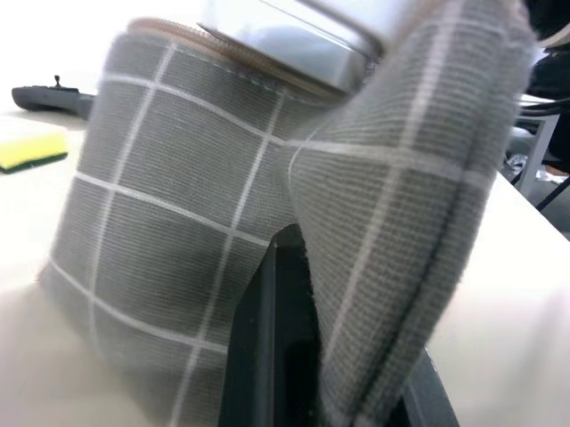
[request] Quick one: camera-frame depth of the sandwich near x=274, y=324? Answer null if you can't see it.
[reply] null
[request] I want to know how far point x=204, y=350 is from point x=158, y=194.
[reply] roughly 4.1 cm
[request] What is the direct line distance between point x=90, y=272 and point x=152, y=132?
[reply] About 4.0 cm.
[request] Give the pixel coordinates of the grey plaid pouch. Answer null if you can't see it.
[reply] x=267, y=204
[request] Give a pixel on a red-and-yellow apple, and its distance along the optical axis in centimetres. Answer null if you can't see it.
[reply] null
